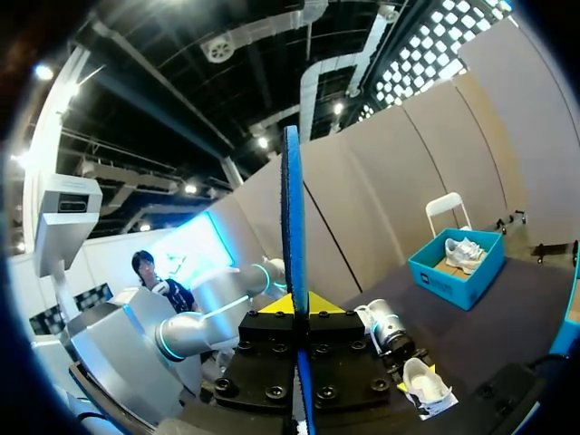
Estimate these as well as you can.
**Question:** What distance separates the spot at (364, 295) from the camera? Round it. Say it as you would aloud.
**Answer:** ninety-six centimetres

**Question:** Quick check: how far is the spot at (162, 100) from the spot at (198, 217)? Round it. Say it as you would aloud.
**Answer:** three hundred nine centimetres

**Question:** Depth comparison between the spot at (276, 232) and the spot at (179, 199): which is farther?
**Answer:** the spot at (179, 199)

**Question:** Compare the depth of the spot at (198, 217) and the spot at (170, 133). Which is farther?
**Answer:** the spot at (170, 133)

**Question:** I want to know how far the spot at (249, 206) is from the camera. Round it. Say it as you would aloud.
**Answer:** two hundred one centimetres

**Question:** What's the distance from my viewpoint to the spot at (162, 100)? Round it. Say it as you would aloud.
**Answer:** two hundred fifty-one centimetres

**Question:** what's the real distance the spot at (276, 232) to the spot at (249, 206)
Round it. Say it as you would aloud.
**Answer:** forty-two centimetres

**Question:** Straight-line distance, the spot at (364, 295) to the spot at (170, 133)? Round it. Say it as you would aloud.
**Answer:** four hundred eighty-nine centimetres

